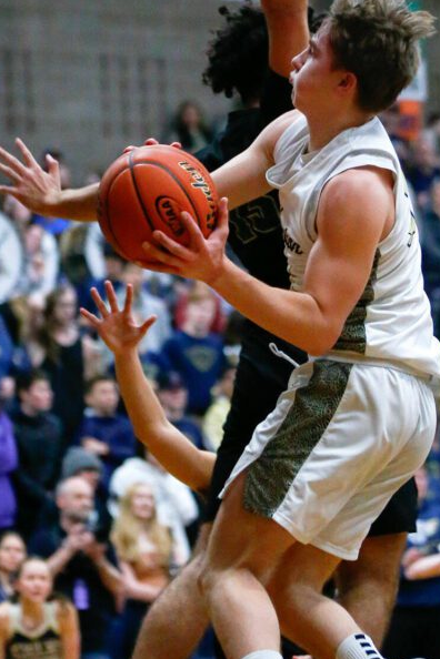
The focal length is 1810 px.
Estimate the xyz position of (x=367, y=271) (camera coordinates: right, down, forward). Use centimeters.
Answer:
(35, -14, 433)

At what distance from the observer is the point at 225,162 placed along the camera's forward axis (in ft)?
17.6

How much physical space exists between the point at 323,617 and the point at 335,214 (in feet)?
3.35

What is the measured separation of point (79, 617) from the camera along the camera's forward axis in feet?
32.5

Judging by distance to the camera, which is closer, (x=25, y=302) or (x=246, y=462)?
(x=246, y=462)

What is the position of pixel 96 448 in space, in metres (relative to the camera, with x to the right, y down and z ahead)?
(-0.76, 0.73, 11.06)

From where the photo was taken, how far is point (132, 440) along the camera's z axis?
11.3m

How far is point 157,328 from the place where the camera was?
12698 mm

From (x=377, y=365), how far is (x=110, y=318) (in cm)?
75

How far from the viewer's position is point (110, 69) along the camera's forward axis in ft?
59.8

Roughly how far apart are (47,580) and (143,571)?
102cm

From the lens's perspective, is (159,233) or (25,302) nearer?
(159,233)

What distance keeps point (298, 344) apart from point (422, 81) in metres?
15.7

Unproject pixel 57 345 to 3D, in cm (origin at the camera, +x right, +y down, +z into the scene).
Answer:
(-104, 10, 1159)

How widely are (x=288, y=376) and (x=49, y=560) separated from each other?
5.12 m

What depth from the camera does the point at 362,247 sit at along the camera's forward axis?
170 inches

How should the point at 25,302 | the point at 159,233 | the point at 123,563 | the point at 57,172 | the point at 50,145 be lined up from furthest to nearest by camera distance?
the point at 50,145, the point at 25,302, the point at 123,563, the point at 57,172, the point at 159,233

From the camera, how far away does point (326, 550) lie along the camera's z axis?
460 centimetres

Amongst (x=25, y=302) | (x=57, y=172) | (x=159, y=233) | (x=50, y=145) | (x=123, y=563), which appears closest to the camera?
(x=159, y=233)

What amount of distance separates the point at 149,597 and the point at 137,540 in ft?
1.16

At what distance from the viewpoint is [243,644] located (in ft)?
14.6

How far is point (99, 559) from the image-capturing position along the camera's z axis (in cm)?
995
